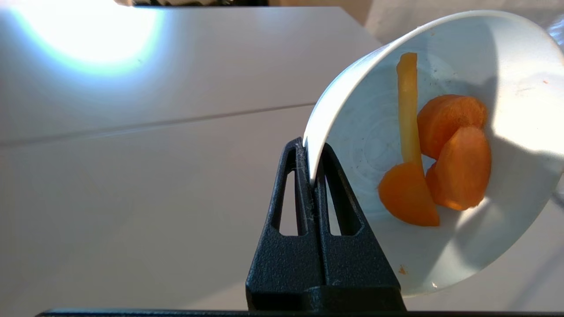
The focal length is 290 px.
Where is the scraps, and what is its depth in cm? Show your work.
Location: (444, 172)
Edge pixels: (448, 207), (474, 126)
Size in pixels = √((474 − 448)² + (207 − 126)²) = 85 px
Actual size ≈ 5.0 cm
Distance = focal length × actual size ÷ size in pixels = 290 × 5.0 ÷ 85 = 17.1 cm
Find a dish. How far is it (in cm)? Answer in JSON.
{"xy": [507, 109], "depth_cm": 16.2}
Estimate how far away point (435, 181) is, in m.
0.18
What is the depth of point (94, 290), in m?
0.23
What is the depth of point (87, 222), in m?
0.27
